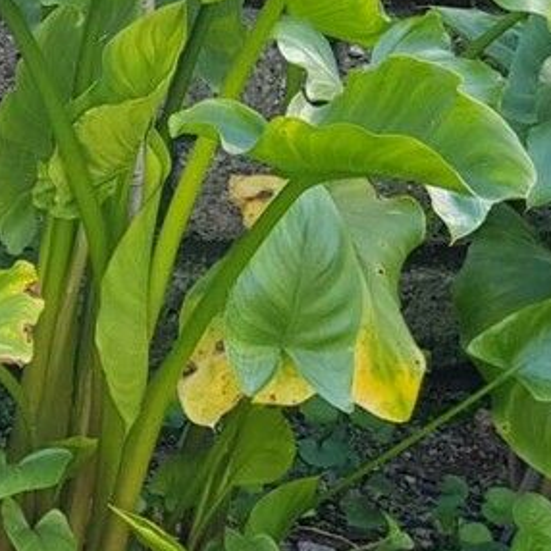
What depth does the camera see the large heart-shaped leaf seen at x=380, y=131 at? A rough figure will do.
The large heart-shaped leaf seen at x=380, y=131 sits about 8 feet away.

